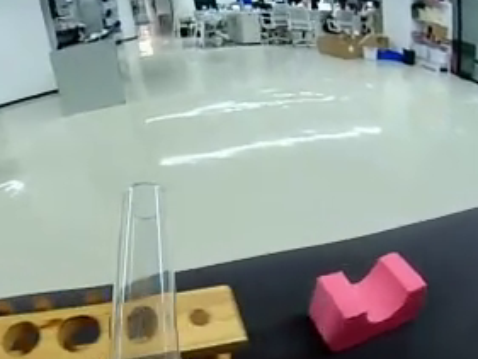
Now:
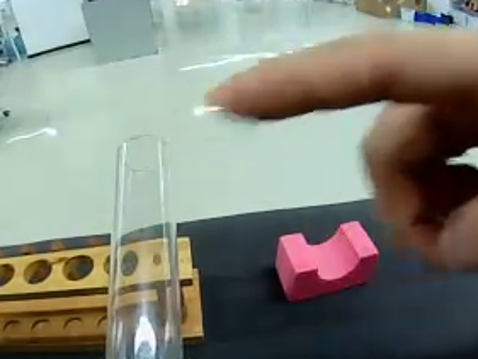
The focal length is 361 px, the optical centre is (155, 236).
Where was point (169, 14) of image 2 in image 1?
[134, 65]
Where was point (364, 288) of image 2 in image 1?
[411, 327]
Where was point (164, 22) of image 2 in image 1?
[130, 73]
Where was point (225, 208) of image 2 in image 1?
[201, 258]
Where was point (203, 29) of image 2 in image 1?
[168, 79]
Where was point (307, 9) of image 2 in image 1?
[270, 55]
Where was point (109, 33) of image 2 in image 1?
[77, 82]
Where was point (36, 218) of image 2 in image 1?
[5, 273]
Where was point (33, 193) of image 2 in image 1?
[1, 246]
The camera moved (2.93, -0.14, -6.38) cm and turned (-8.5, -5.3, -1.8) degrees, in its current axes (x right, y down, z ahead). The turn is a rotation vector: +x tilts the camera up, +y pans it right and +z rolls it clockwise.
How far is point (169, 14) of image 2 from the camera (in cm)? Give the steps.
Same point in image 1: (134, 65)
Lens distortion: too large to triangulate
Estimated depth ≈ 474.2 cm
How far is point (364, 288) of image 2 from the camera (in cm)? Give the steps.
Same point in image 1: (411, 327)
Lens distortion: too large to triangulate
Estimated depth ≈ 27.6 cm
